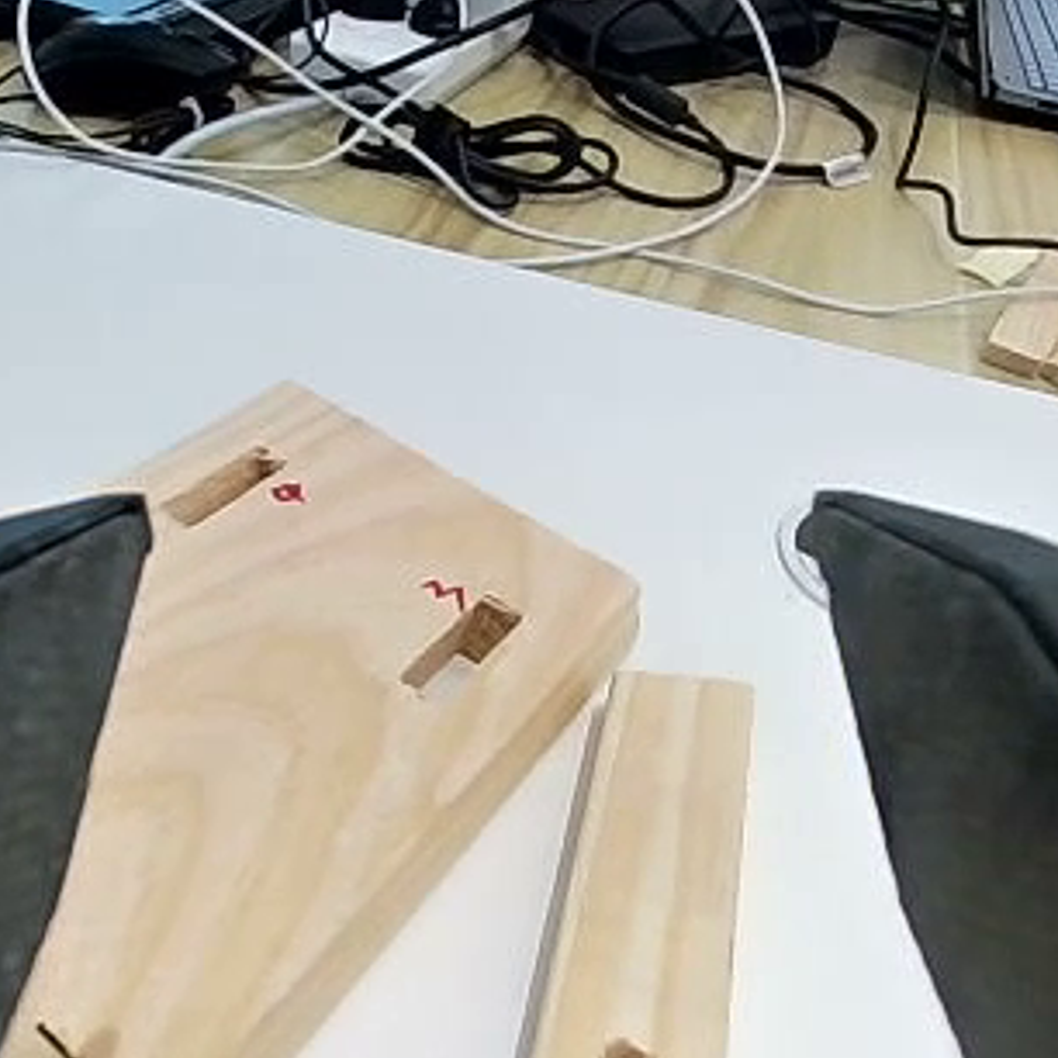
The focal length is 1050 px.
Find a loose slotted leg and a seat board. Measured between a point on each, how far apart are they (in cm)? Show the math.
Loose slotted leg: at (630, 952), depth ≈ 21.2 cm
Seat board: at (309, 675), depth ≈ 24.8 cm
Difference across the image ≈ 8.6 cm
Depth difference = 24.8 - 21.2 = 3.6 cm
Straight-line distance = √(difference across the image² + depth difference²) = √(8.6² + 3.6²) = 9.3 cm
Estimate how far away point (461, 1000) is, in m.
0.22
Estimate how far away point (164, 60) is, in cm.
53.5
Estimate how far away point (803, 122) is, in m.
0.63
